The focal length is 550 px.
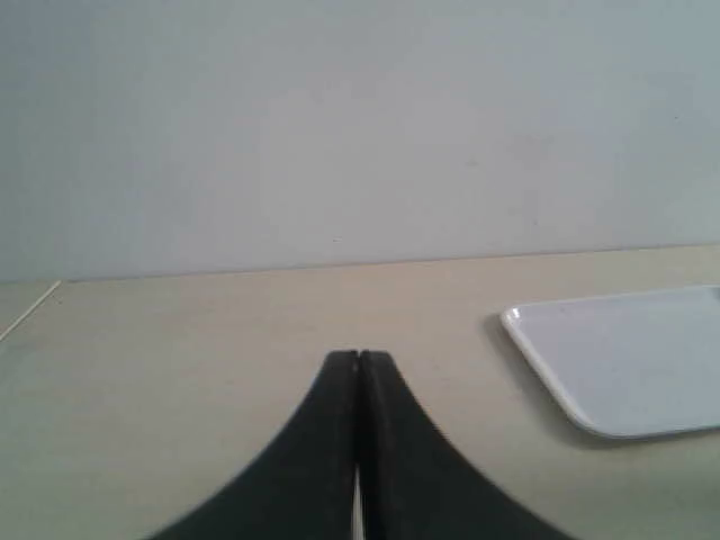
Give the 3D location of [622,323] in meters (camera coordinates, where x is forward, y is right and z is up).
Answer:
(0.558, 0.265, -0.079)

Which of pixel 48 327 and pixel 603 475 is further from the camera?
pixel 48 327

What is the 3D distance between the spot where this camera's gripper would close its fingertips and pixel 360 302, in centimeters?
50.6

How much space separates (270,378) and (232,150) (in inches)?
10.55

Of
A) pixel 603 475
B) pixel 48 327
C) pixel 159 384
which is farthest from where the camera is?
pixel 48 327

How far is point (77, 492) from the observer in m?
0.39

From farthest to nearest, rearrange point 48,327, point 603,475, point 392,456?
point 48,327, point 603,475, point 392,456

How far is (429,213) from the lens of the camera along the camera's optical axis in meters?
0.67

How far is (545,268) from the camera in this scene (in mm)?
683

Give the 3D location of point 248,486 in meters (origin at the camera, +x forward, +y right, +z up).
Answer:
(0.069, -0.014, -0.030)

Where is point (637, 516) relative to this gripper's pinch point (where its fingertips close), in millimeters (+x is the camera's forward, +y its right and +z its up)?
(231, 174, -139)

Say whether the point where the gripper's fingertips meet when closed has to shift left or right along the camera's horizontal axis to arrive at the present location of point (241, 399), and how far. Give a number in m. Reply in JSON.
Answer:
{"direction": "left", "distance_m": 0.101}

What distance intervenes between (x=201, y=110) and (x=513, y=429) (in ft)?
1.46

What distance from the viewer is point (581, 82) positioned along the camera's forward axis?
0.60 meters

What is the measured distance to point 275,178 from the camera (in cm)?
64.4

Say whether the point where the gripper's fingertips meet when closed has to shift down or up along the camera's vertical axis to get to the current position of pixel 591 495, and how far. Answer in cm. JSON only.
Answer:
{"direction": "down", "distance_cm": 13.2}

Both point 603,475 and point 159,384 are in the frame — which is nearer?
point 603,475

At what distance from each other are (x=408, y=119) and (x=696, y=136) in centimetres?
32.6

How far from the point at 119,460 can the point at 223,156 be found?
339mm

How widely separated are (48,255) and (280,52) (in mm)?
386

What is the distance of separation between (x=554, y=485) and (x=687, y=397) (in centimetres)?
15.8

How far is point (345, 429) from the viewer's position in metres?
0.09

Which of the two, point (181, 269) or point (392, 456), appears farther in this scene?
point (181, 269)

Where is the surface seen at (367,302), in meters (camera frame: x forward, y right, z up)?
(0.624, 0.011, -0.065)

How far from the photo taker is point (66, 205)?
65.7 centimetres

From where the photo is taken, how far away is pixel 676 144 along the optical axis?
634mm

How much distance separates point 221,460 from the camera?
16.18 inches
